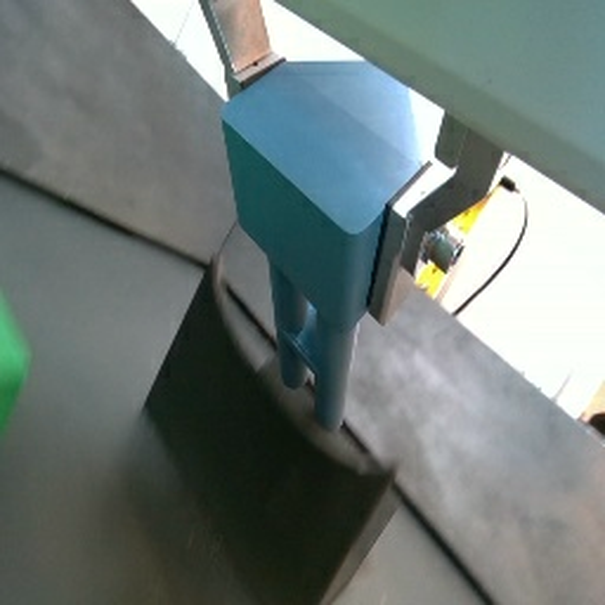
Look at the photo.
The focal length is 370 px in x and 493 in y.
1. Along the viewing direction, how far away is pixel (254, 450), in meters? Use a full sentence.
In this image, the depth of pixel (254, 450) is roughly 0.168 meters.
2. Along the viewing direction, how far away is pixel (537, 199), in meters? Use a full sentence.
In this image, the depth of pixel (537, 199) is roughly 0.536 meters.
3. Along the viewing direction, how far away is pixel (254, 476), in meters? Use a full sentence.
In this image, the depth of pixel (254, 476) is roughly 0.166 meters.
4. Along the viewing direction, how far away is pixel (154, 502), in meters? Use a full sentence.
In this image, the depth of pixel (154, 502) is roughly 0.161 meters.
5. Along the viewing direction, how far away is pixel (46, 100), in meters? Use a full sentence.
In this image, the depth of pixel (46, 100) is roughly 0.322 meters.
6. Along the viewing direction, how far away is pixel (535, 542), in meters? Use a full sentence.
In this image, the depth of pixel (535, 542) is roughly 0.327 meters.
